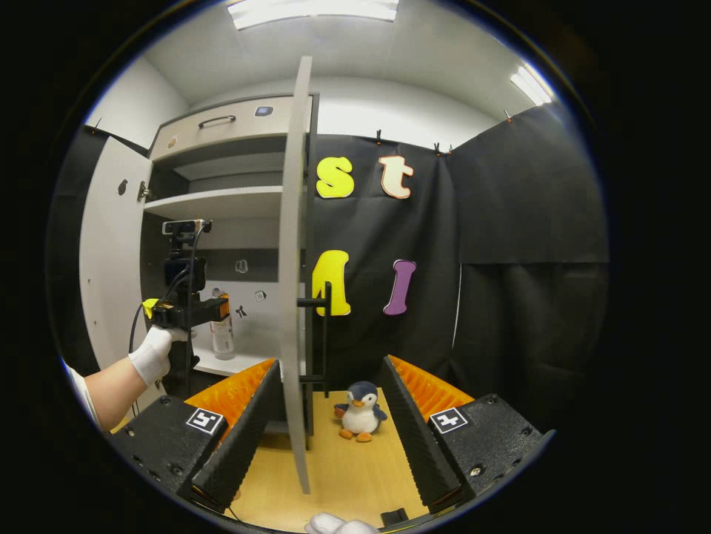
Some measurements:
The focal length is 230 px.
What is the Euclidean distance between the surface at x=389, y=152 and the surface at x=444, y=280 (inches)? Return JSON.
Answer:
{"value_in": 30}
Where in the image can you see the toy penguin? Return JSON.
Answer:
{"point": [361, 412]}
